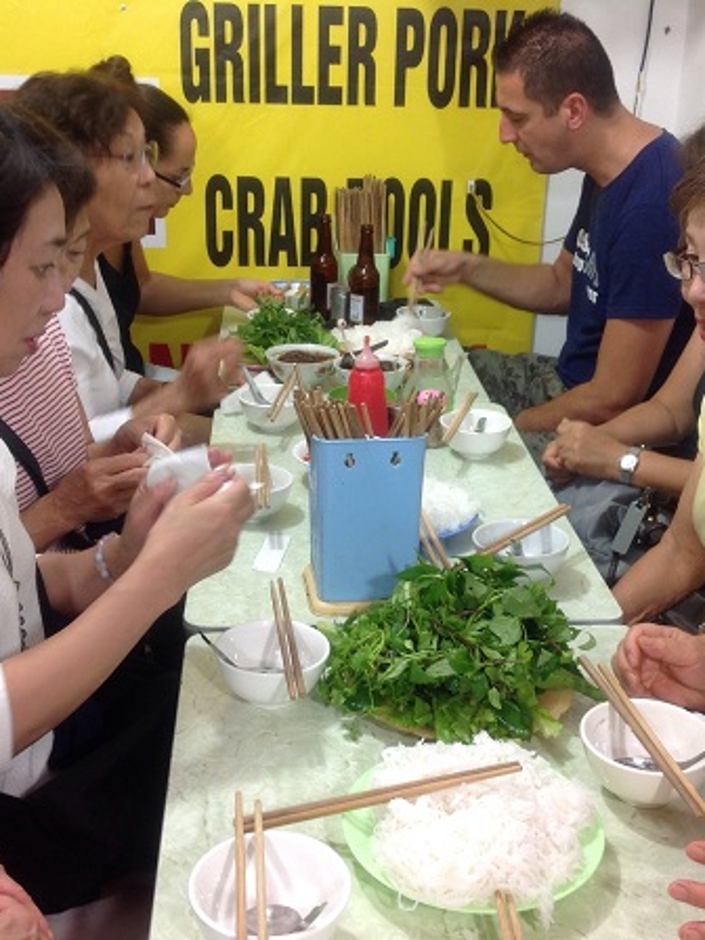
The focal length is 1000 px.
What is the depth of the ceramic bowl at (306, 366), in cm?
259.8
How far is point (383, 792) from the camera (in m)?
1.032
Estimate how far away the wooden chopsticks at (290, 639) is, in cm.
130.8
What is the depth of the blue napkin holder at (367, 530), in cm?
147.4
